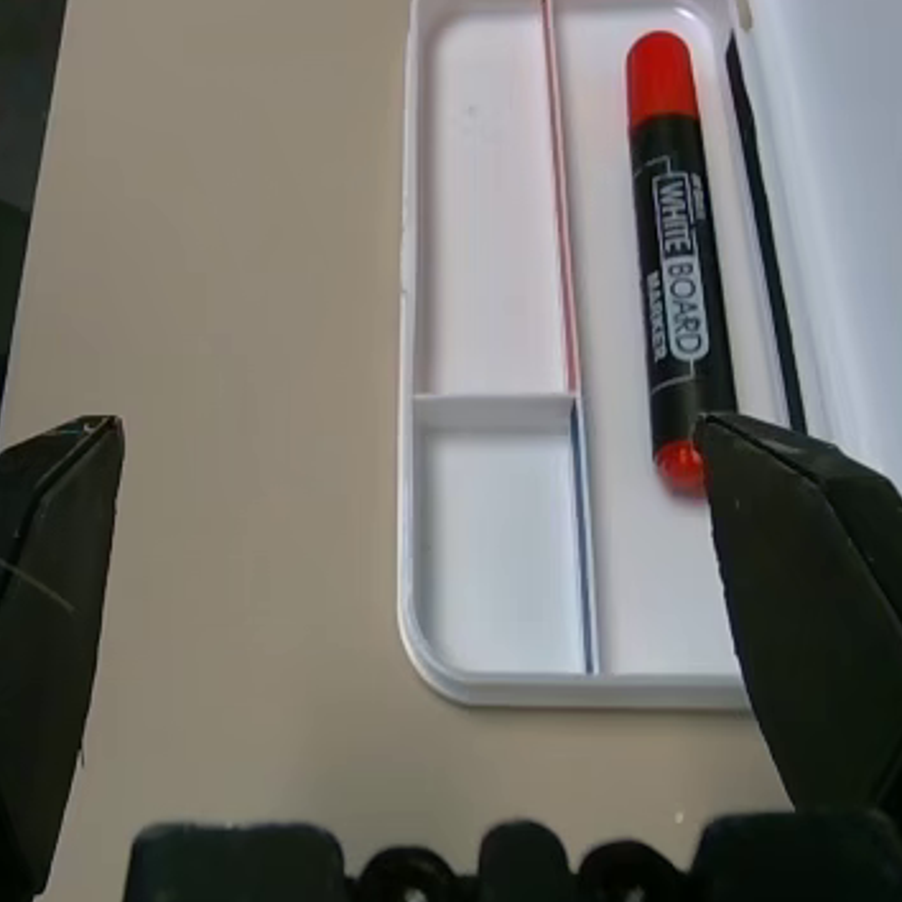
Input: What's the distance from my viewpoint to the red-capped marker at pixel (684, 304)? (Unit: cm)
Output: That's 21.7 cm.
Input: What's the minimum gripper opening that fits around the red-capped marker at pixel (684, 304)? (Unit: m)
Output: That'd be about 0.016 m.
